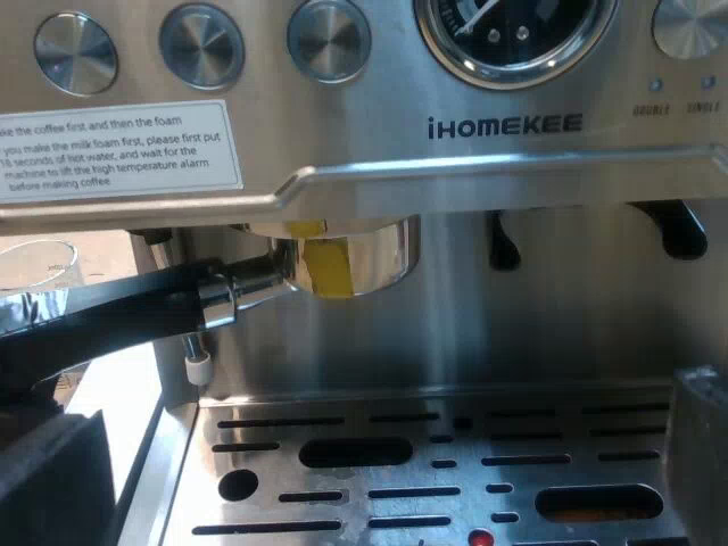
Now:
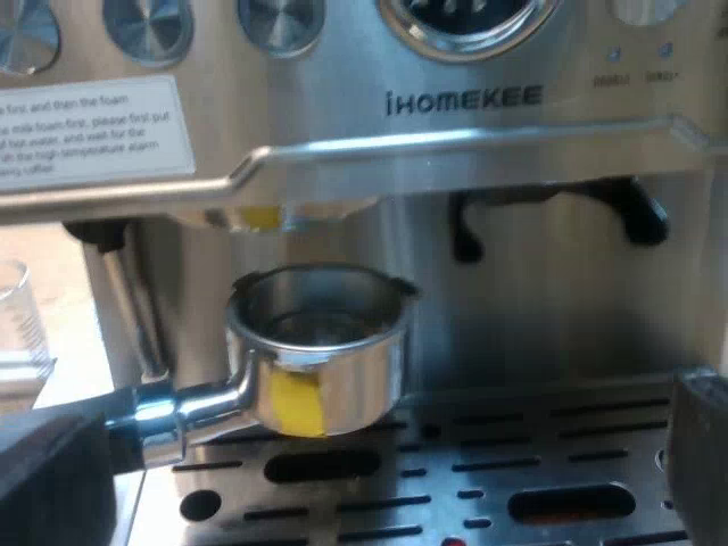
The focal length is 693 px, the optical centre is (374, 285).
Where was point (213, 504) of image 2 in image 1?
[249, 485]
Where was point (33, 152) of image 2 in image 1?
[90, 167]
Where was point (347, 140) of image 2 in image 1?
[389, 162]
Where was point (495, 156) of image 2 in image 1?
[534, 180]
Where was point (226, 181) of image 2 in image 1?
[272, 197]
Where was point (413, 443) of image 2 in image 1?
[445, 434]
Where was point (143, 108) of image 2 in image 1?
[195, 129]
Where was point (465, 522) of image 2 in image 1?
[493, 516]
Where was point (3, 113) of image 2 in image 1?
[63, 130]
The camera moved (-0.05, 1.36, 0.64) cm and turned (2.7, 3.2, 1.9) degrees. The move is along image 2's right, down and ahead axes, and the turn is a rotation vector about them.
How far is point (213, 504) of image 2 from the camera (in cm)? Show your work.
In image 1: (249, 485)
Lens distortion: small
Corrected for the turn = (249, 485) rotated by (-2.7, -3.2, -1.9) degrees = (214, 528)
Parallax in y = 528 - 504 = 24 px
Pixels from centre = 528 - 285 = 243 px
Depth = (focal length · move down - pixels from centre · move ahead) / parallax = (693 · 1.36 - 243 · 0.64) / 24 = (942.48 - 155.52) / 24 = 786.96 / 24 = 32.8 cm
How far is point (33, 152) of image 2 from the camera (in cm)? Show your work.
In image 1: (90, 167)
Lens distortion: small
Corrected for the turn = (90, 167) rotated by (-2.7, -3.2, -1.9) degrees = (42, 208)
Parallax in y = 208 - 152 = 56 px
Pixels from centre = 208 - 285 = -77 px
Depth = (focal length · move down - pixels from centre · move ahead) / parallax = (693 · 1.36 - (-77) · 0.64) / 56 = (942.48 - (-49.28)) / 56 = 991.76 / 56 = 17.7 cm
